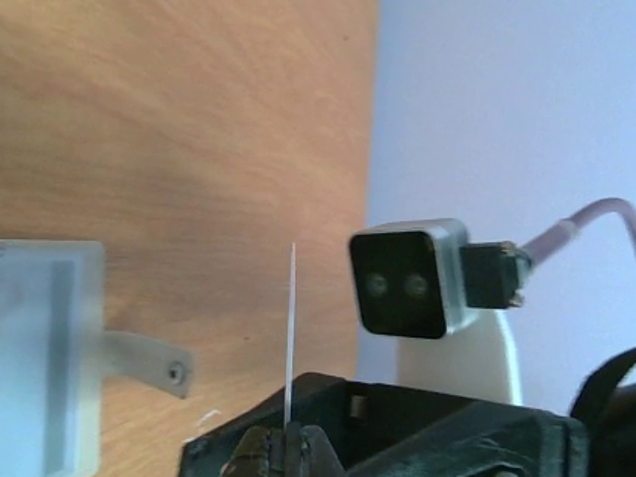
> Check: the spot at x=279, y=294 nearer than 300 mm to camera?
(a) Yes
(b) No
b
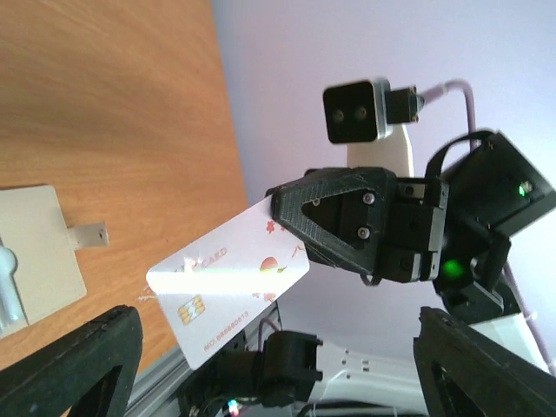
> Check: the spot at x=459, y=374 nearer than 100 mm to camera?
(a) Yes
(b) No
a
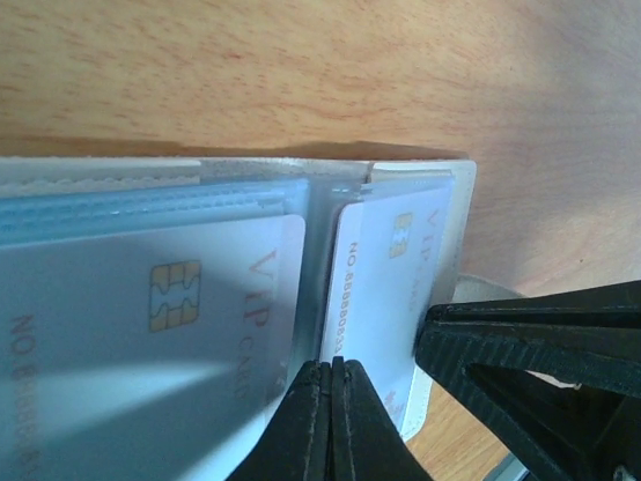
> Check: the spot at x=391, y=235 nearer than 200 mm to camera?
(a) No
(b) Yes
b
